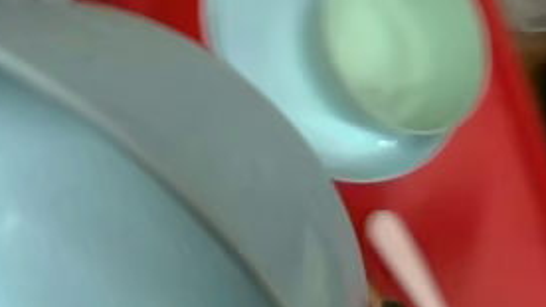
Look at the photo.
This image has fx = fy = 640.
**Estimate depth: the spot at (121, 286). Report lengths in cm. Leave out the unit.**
12.8

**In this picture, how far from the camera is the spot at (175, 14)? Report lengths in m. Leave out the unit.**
0.346

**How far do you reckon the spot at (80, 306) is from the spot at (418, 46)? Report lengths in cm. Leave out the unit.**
32.5

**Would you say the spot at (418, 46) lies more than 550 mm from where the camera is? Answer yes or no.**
no

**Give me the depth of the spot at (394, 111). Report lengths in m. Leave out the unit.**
0.396

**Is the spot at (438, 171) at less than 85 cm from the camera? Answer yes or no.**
yes

